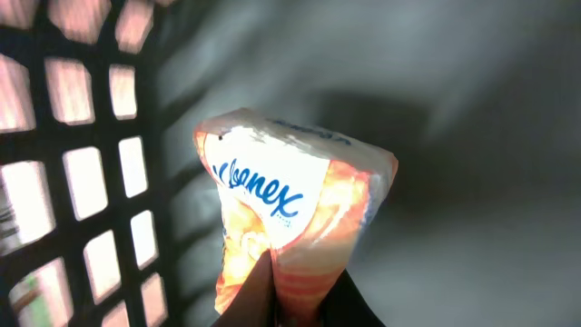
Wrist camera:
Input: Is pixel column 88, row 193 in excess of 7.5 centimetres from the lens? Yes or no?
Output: Yes.
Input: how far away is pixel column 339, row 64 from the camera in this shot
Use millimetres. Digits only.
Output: 127
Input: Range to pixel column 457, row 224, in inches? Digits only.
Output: 5.3
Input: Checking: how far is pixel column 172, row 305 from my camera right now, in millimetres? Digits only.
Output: 156
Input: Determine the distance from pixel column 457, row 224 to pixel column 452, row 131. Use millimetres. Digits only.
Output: 43
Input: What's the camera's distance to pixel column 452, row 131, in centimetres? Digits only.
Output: 12.5
